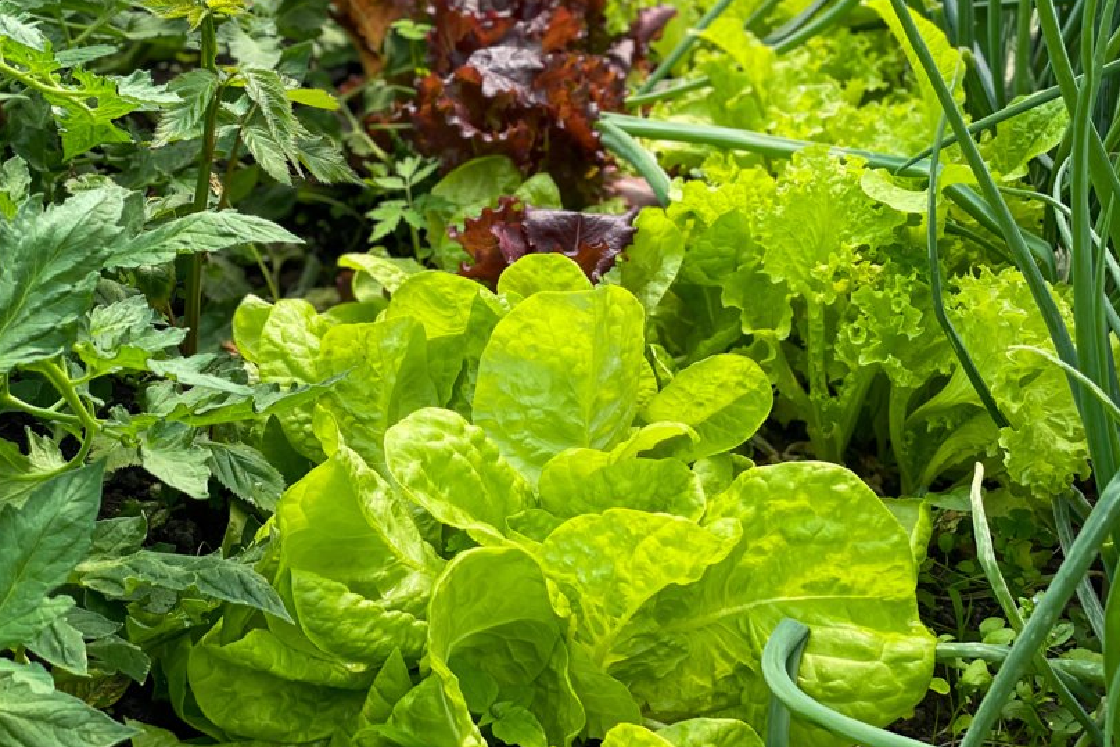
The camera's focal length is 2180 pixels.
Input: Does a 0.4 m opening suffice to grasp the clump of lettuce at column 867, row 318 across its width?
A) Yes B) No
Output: A) Yes
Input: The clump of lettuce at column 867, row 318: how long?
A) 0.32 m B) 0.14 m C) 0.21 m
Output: A) 0.32 m
